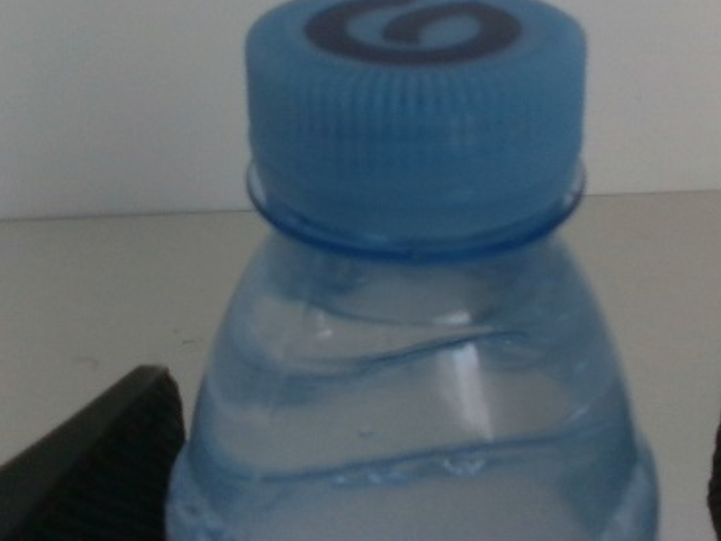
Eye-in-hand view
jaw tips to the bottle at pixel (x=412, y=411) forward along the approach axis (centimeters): 13
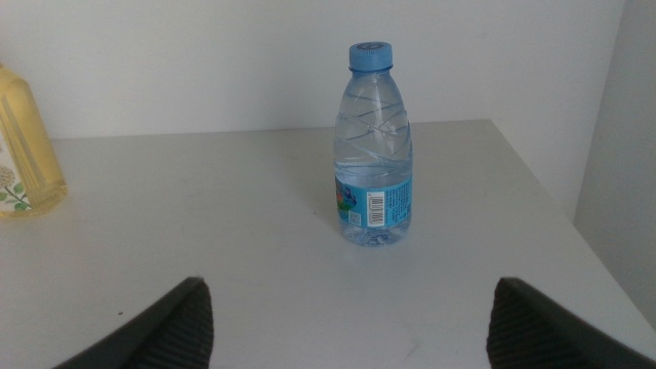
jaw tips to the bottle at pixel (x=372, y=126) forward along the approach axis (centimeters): 24
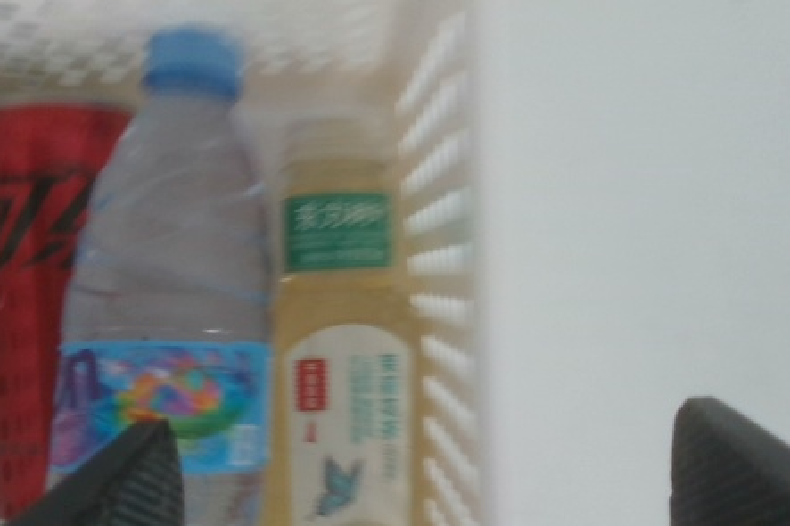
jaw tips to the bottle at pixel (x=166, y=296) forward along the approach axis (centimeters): 11
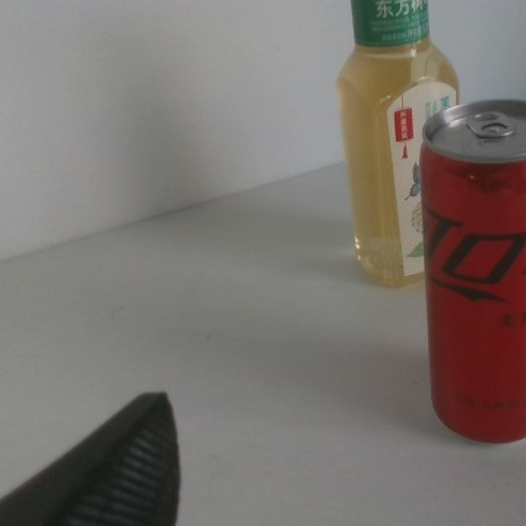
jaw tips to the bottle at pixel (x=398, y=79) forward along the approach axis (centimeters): 26
